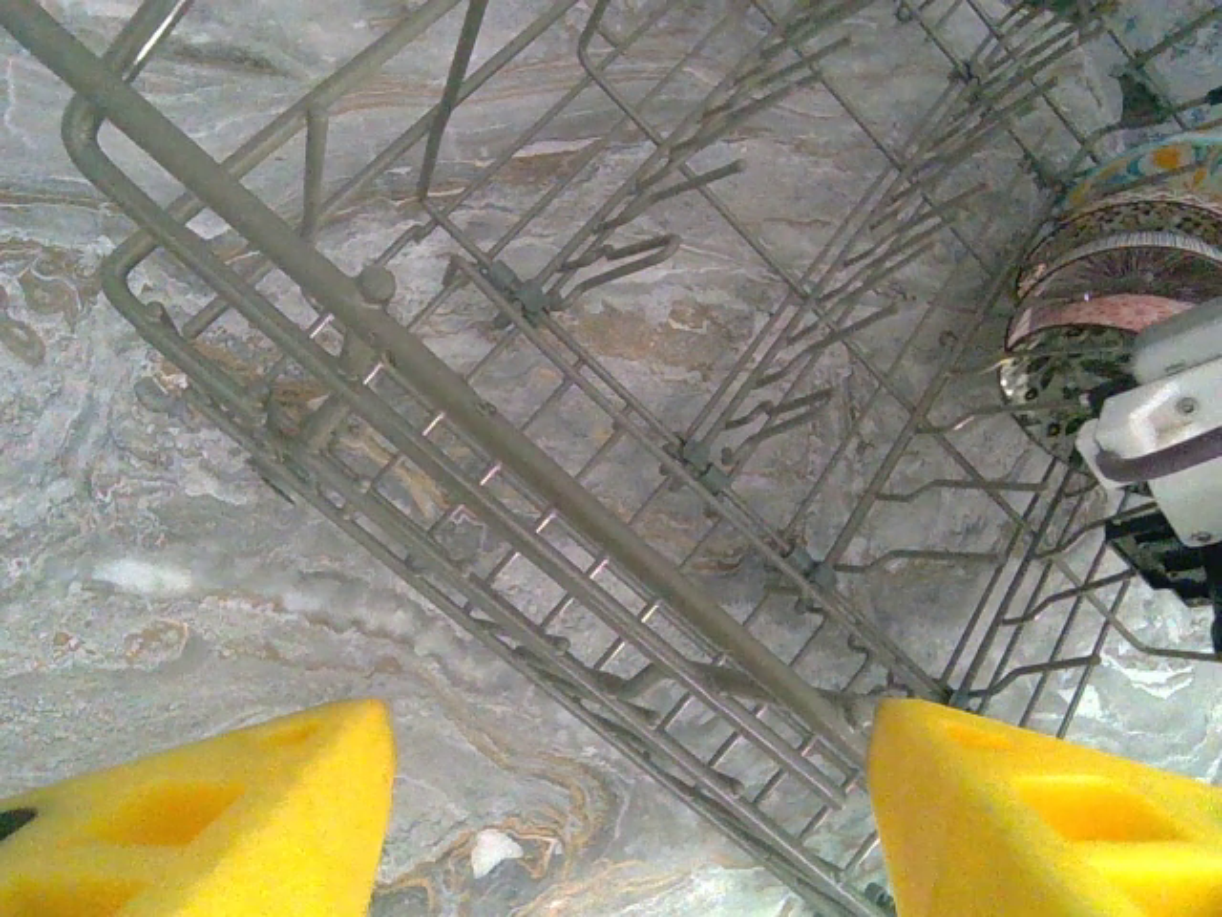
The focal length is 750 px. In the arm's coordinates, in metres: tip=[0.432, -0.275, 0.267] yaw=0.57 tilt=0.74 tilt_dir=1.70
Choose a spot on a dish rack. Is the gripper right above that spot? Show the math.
Dish rack: pixel (575, 514)
Going straight down, the gripper lands at: (417, 656)
Gap right in the picture ≈ -0.007 m (as if seen from straight overhead; perspective puts the point's pixel right of the landing spot)
Gap up in the picture ≈ 0.028 m
Picture right, in the arm's axes = (cos(yaw), sin(yaw)) = (cos(0.57), sin(0.57)) = (0.842, 0.540)
Picture up, in the arm's axes = (-sin(yaw), cos(yaw)) = (-0.540, 0.842)
Move = gap right × picture right + gap up × picture up = -0.007 × (0.842, 0.540) + 0.028 × (-0.540, 0.842) = (-0.021, 0.020) m
Target = tip + move = (0.432, -0.275) + (-0.021, 0.020) = (0.411, -0.255) m
Distance to move = √((-0.021)² + 0.020²) = 0.029 m
Lined up (within 0.02 m)? 0.029 ≥ 0.02, so no
